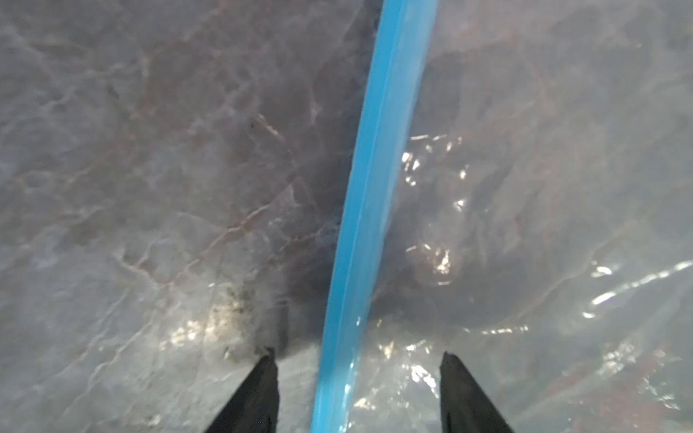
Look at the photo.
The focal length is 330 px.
Could you check which is nearer to the camera, the point at (457,239) or the point at (91,26)? Tell me briefly. The point at (91,26), it seems.
What's the camera depth reading for the point at (483,233)? Tell me briefly. 10 centimetres, roughly.
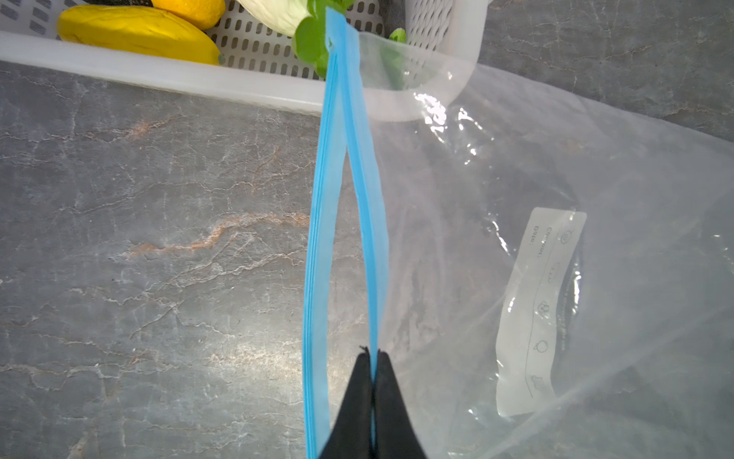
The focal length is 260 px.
Could you check which is nearer to the camera, the point at (146,67) or the point at (94,83)? Tell me briefly. The point at (146,67), it seems.
What's the camera depth reading for the point at (478,434)? Tell me briefly. 21 centimetres, roughly.
